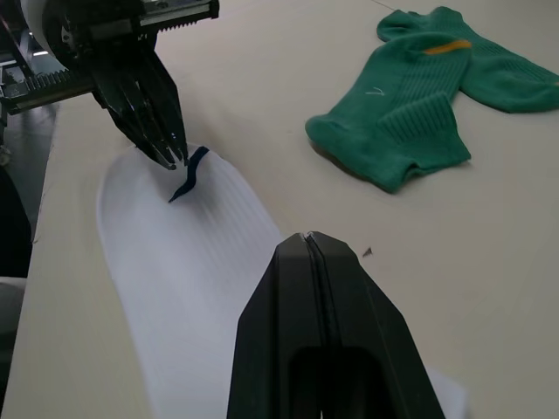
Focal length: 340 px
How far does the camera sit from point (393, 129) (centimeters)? 23 centimeters
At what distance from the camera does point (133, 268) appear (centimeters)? 17 centimeters
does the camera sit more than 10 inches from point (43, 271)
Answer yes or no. no
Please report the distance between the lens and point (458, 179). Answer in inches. 8 inches
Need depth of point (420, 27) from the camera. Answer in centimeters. 36 centimeters
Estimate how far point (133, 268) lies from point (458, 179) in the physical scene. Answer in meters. 0.19 meters
